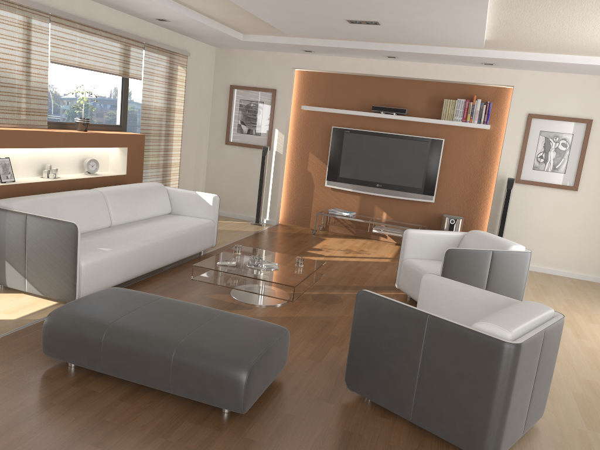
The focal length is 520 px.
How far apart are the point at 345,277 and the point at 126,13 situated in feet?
12.4

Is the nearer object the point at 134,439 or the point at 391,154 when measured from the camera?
the point at 134,439

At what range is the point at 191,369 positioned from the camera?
2.66 meters

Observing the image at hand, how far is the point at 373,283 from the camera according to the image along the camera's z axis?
212 inches

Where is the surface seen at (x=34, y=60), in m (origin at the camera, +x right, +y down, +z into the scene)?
(-2.39, -1.48, 4.67)

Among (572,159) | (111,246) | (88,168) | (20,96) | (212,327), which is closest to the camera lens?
(212,327)

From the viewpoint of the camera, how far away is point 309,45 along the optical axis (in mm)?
6565

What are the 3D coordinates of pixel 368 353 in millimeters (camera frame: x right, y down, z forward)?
(386, 718, 2913)

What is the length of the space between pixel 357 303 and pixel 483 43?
3449 mm

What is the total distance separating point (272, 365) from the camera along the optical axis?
2.91 metres

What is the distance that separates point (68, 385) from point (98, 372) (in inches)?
7.5

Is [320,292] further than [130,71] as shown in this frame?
No

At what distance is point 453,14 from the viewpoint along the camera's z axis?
4107 millimetres

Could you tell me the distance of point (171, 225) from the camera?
528cm

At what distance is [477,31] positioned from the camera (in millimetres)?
4602

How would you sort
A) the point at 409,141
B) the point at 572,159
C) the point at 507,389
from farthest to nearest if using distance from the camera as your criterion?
the point at 409,141, the point at 572,159, the point at 507,389

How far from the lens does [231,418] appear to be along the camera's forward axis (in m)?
2.69

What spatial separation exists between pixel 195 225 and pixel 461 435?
3.57m

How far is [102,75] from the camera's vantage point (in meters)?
5.92

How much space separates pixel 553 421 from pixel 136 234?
3578 mm

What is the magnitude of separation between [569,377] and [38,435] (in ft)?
11.0

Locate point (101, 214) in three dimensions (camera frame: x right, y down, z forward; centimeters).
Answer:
(-184, -10, 483)

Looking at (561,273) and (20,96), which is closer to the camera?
(20,96)
